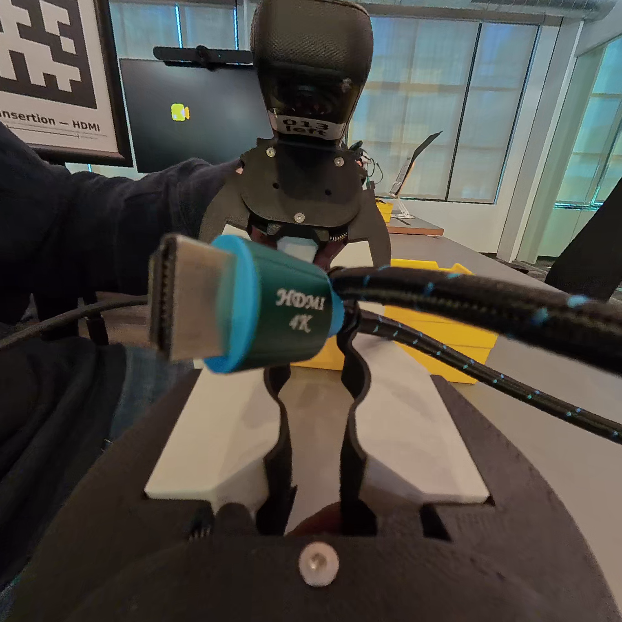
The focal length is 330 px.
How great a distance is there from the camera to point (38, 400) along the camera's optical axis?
254 mm

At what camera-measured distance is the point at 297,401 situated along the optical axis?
33.1 centimetres

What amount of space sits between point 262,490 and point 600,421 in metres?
0.11

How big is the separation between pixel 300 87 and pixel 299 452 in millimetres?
241

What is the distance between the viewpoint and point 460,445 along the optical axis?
0.07m

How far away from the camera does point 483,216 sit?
16.317ft

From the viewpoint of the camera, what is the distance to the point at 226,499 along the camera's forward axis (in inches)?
2.39

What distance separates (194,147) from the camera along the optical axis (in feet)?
11.56

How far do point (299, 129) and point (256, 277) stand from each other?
0.15 m

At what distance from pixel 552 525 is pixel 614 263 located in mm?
1237

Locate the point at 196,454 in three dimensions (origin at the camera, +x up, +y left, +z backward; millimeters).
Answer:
(-31, 24, -68)

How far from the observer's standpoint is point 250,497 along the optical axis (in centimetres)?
6.6

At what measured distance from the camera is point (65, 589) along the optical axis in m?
0.05

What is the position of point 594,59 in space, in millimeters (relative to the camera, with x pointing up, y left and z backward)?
(2910, -3327, -4046)

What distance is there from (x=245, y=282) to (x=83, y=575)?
53mm

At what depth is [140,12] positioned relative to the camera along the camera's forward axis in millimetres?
4201

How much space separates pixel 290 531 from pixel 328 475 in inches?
2.13

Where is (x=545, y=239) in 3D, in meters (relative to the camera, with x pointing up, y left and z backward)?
(1.009, -3.425, -4.814)
